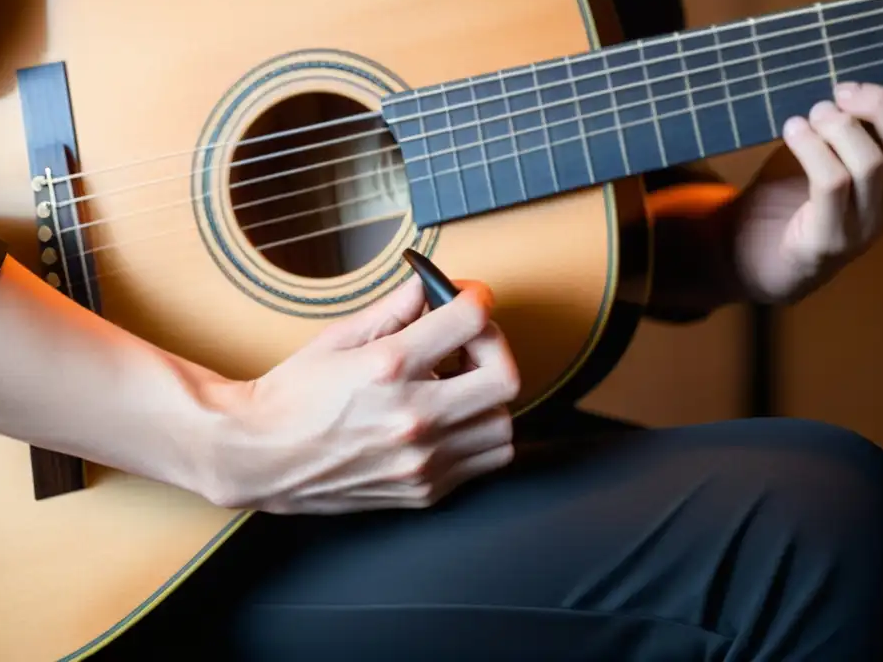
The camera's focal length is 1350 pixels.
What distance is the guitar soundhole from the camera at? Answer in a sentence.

It's 0.836 meters away.

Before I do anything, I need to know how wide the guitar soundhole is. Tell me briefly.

Something like 0.107 meters.

